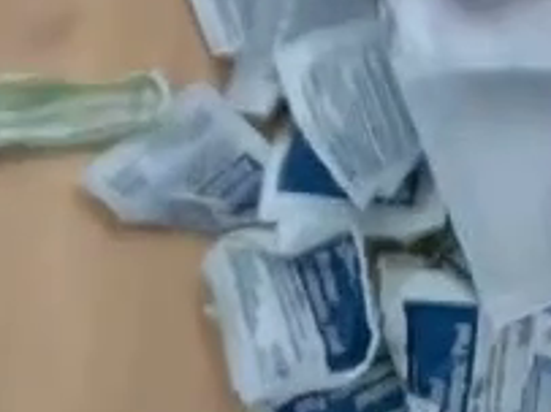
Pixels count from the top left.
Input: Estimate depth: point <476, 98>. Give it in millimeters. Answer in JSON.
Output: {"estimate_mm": 220}
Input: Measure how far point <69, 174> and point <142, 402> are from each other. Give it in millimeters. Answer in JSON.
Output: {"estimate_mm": 64}
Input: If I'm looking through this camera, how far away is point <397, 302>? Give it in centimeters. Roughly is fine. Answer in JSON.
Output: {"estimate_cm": 22}
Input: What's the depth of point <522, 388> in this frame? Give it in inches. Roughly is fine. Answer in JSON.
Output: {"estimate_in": 9}
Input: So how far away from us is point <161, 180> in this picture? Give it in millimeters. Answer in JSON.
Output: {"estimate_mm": 233}
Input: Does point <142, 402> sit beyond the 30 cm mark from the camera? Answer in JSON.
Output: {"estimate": false}
